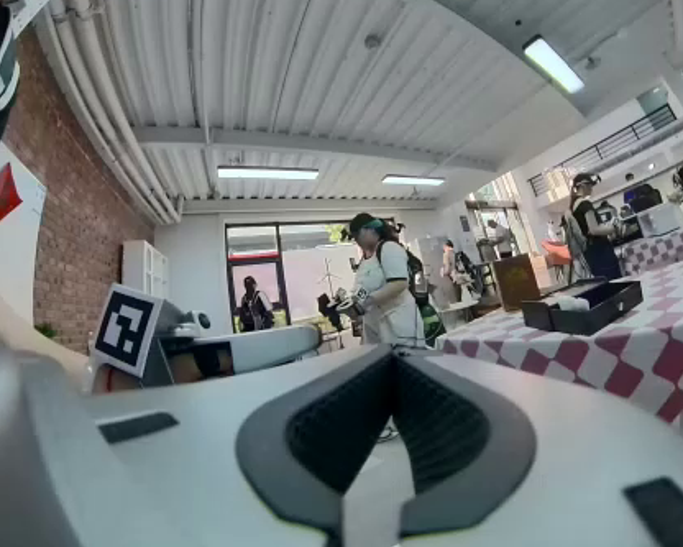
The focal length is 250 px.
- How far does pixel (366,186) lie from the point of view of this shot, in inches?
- 177.1in
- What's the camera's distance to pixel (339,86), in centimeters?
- 197.9cm
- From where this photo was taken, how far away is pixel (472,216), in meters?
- 4.781m
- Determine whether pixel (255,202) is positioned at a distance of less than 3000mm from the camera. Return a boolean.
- false
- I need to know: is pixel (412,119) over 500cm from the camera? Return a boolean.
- false
